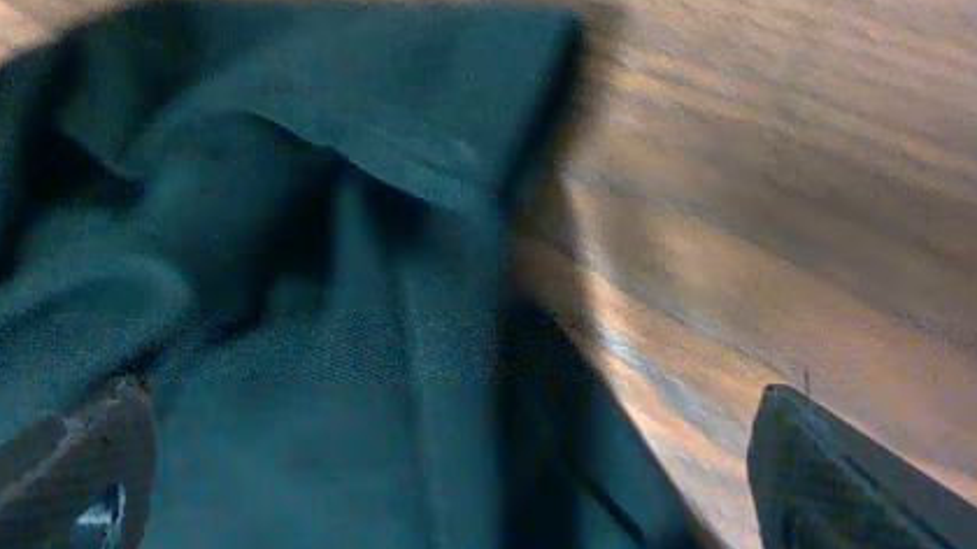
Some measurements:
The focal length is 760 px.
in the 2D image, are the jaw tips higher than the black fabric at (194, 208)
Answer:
No.
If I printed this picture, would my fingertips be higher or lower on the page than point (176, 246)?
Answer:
In the picture, the fingertips appear lower than point (176, 246).
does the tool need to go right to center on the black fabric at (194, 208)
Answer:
no
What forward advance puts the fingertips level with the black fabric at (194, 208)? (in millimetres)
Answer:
About 88 mm along the axis.
